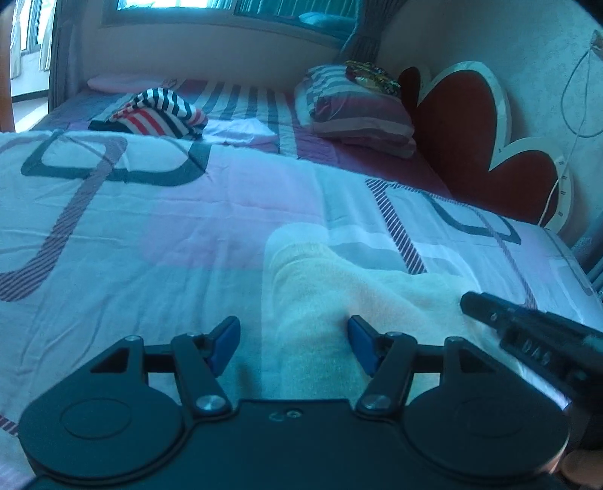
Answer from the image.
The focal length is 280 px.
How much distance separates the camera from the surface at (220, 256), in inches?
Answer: approx. 8.2 inches
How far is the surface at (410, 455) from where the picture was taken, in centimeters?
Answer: approx. 4.3 centimeters
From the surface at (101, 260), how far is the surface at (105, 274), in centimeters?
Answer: approx. 1.5 centimeters
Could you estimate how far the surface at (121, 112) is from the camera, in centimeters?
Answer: approx. 61.5 centimeters
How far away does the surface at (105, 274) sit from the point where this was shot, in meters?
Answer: approx. 0.168 meters
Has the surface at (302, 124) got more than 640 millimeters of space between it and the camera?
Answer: yes
